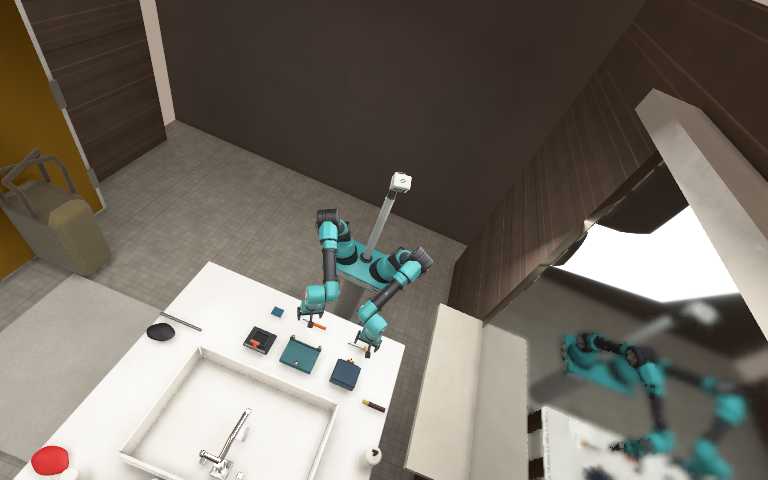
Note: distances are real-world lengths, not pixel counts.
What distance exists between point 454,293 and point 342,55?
232.9 centimetres

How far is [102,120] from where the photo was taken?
9.431ft

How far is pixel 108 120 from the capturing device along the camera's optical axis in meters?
2.928

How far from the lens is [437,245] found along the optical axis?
150.75 inches

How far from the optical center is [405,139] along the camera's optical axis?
3294 mm

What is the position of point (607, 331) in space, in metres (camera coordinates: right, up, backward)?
(0.751, -0.308, -1.159)

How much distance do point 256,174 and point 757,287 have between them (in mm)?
3815

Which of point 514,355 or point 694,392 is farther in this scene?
point 514,355

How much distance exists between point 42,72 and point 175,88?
5.634 ft

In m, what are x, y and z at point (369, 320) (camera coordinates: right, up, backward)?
(-0.064, -0.357, -1.530)

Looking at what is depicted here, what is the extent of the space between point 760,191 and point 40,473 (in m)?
2.364

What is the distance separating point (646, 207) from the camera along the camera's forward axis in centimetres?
122.6

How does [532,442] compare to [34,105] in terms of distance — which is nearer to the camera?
[532,442]

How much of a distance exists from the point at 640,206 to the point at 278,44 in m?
3.024

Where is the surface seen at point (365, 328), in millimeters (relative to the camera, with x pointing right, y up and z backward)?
(-87, -418, -1628)

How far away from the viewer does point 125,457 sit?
1.250 metres

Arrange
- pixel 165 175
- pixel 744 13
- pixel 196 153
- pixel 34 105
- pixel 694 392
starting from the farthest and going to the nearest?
pixel 196 153 > pixel 165 175 > pixel 34 105 > pixel 744 13 > pixel 694 392

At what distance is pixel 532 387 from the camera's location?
1.432 m

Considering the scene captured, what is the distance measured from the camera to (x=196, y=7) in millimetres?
3014

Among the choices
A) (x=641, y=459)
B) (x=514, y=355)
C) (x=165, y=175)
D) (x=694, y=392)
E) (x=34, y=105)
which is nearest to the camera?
(x=694, y=392)

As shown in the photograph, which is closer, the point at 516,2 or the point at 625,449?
the point at 625,449

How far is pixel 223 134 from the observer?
388.2 cm

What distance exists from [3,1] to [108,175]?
5.403ft
